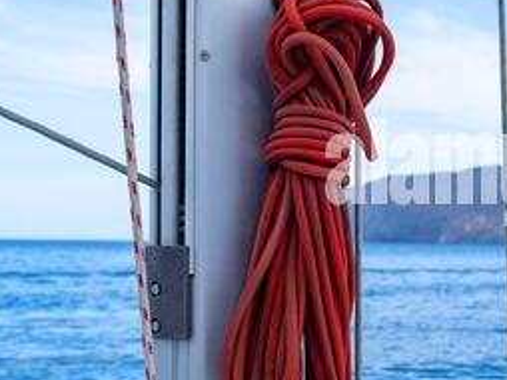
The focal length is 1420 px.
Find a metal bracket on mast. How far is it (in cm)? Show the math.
Pixel: (170, 293)
Opposite edges: (166, 247), (174, 339)
Size in the image = sqrt((174 - 166)^2 + (339 - 247)^2) = 92 px
Physical size ≈ 9.4 cm
Depth = focal length * physical size / size in the image = 1420 * 9.4 / 92 = 145.1 cm
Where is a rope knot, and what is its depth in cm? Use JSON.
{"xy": [330, 59], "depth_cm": 141.0}
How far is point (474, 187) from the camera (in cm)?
156.2
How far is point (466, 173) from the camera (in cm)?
159.2
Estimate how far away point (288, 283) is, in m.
1.407
